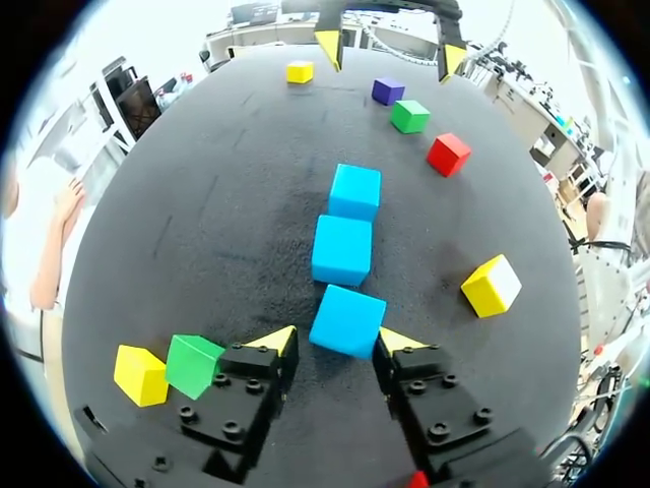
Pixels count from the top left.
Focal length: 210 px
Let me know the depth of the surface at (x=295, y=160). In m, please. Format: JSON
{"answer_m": 0.177}
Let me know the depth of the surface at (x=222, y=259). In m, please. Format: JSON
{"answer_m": 0.135}
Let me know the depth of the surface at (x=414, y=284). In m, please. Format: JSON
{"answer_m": 0.138}
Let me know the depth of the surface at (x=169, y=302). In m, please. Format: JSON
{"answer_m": 0.117}
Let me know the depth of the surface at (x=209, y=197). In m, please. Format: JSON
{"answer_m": 0.155}
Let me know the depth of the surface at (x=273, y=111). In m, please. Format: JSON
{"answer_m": 0.213}
